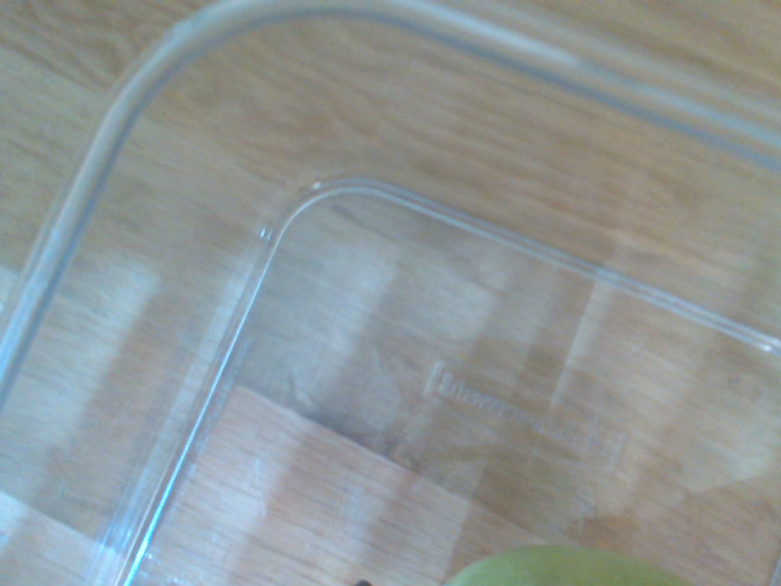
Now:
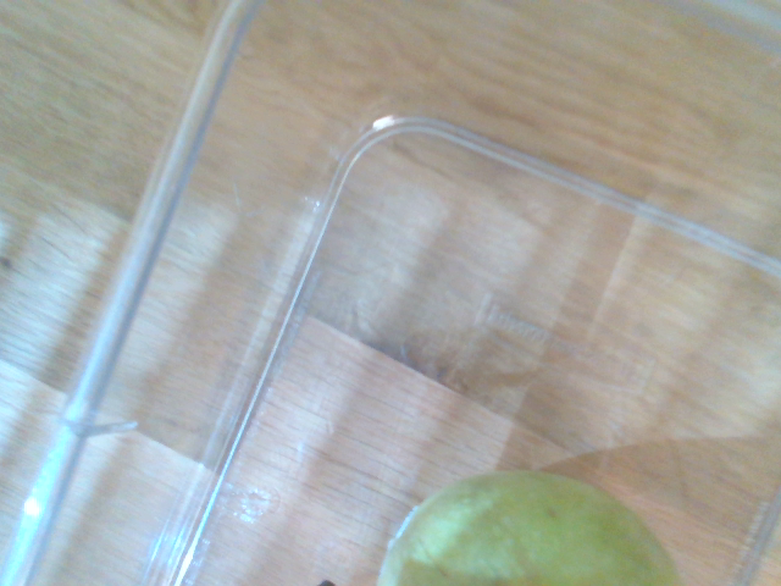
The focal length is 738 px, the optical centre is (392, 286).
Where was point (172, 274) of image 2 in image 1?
[85, 340]
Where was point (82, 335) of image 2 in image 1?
out of view
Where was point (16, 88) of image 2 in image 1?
out of view
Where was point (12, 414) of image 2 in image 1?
out of view
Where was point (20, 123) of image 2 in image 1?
out of view
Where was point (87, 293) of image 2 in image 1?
out of view
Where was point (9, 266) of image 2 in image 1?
out of view
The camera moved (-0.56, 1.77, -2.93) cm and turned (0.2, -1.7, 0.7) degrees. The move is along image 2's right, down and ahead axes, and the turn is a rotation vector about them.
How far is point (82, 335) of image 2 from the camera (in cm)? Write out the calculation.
In image 1: out of view, so can't triangulate
Depth by eye ≈ 21.8 cm
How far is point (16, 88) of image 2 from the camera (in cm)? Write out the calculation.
In image 1: out of view, so can't triangulate
Depth by eye ≈ 21.9 cm
